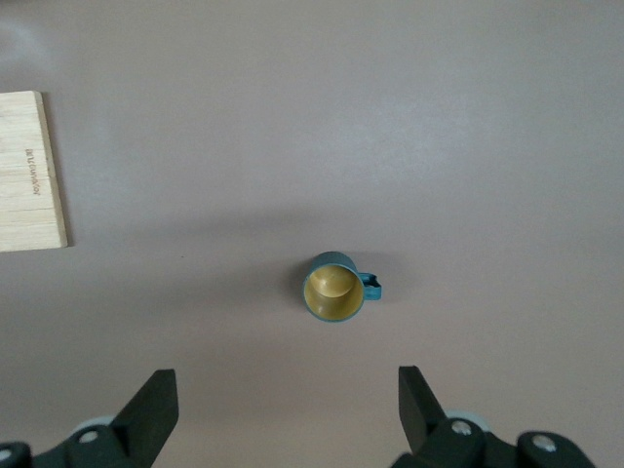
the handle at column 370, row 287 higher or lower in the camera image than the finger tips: Higher.
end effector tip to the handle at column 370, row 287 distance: 0.388 meters.
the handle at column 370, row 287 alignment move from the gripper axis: Right by 0.095 meters and down by 0.057 meters.
